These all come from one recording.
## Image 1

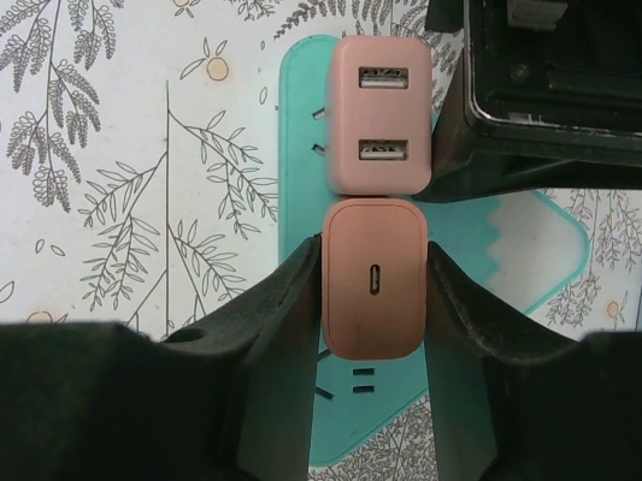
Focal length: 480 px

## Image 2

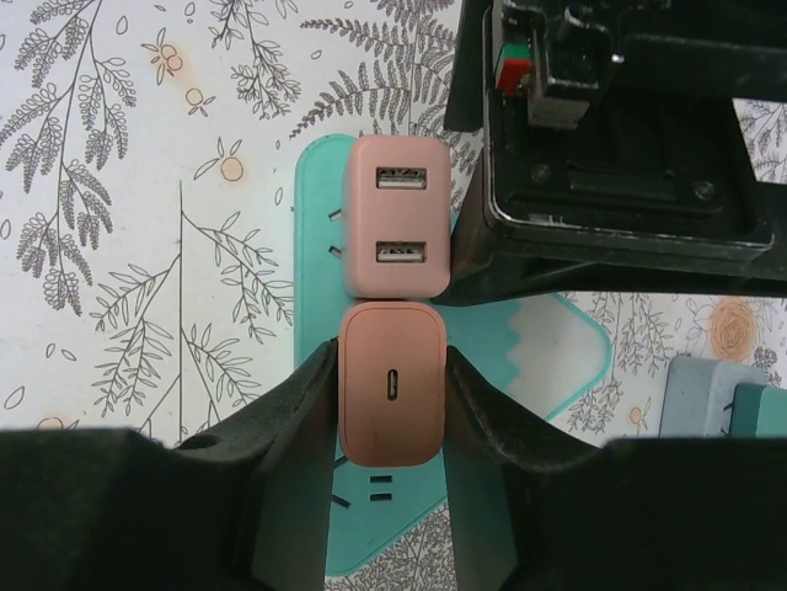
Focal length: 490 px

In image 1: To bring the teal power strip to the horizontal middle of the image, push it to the left.
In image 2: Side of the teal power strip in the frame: right.
